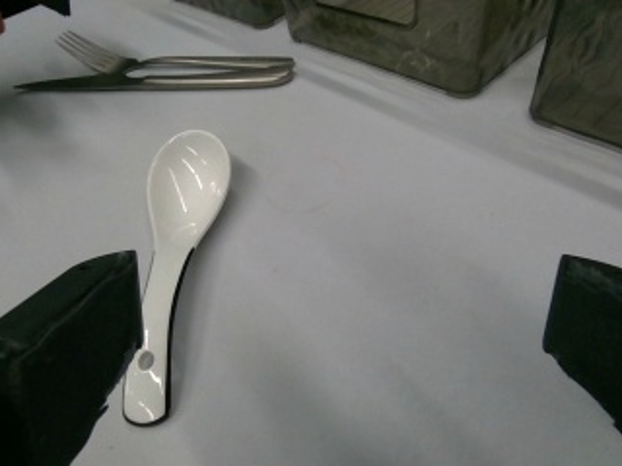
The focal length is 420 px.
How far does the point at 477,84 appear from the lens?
0.723ft

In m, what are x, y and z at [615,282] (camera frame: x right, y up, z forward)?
(0.050, -0.008, 0.071)

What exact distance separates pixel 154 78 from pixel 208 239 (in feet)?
0.527

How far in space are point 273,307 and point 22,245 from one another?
14.6 cm

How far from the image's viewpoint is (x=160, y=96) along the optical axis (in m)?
0.286

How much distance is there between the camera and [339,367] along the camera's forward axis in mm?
144

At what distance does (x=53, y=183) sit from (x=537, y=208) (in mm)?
254

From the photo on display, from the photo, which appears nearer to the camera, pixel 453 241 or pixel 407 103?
pixel 453 241

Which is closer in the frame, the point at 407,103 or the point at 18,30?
the point at 407,103

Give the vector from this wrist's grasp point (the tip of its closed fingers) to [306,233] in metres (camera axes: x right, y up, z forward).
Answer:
(-0.008, 0.006, 0.073)

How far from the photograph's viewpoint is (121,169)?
0.240 m

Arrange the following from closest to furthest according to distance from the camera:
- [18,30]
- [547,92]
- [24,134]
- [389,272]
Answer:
[389,272], [547,92], [24,134], [18,30]

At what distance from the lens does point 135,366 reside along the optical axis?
15.5cm

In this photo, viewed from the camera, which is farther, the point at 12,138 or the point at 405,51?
the point at 12,138

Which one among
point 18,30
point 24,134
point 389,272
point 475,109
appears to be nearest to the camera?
point 389,272

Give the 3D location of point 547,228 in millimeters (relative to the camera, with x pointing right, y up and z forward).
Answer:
(91, 2, 165)

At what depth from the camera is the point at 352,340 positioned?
150 millimetres

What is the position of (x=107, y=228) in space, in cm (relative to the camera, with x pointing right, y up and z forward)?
(-10.3, 0.2, 21.1)

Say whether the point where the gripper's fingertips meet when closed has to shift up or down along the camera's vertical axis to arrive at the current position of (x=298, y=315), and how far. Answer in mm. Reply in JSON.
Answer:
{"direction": "down", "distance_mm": 25}

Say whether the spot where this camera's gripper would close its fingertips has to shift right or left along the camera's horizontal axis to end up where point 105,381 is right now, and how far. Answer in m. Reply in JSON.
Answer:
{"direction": "left", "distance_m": 0.040}

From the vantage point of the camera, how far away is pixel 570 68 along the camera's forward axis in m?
0.179

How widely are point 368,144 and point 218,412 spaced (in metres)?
0.142

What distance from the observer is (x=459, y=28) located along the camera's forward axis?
0.201 m

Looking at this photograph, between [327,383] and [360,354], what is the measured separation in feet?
0.049

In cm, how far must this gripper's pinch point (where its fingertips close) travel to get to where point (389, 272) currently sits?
5.9

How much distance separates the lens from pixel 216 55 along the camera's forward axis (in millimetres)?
310

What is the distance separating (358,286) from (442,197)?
57mm
